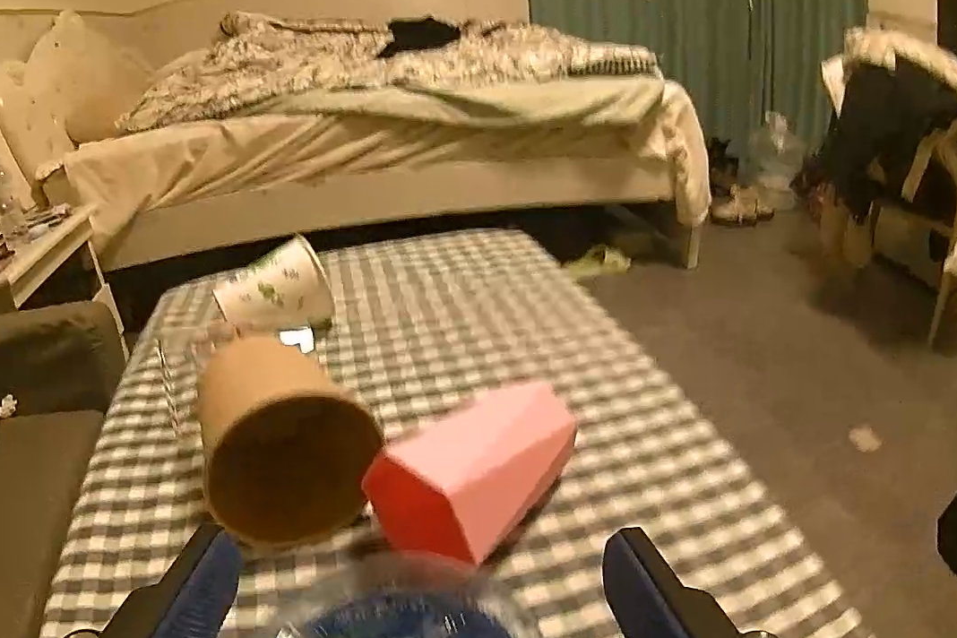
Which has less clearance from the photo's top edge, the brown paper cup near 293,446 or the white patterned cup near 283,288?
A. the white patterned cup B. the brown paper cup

A.

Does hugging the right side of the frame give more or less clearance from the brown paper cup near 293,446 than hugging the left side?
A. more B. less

A.

